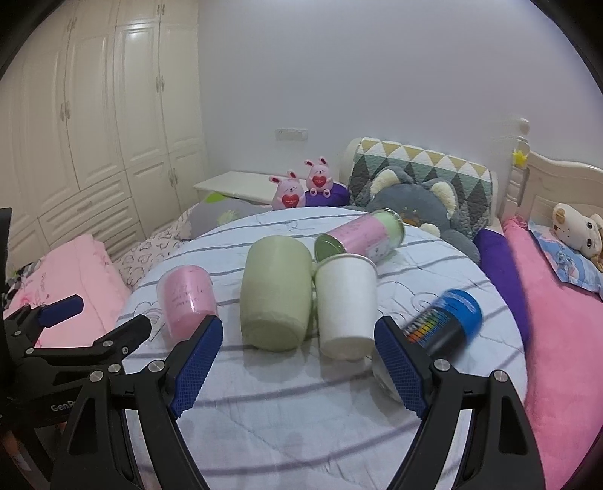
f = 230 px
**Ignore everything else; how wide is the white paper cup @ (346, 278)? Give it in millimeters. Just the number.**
55

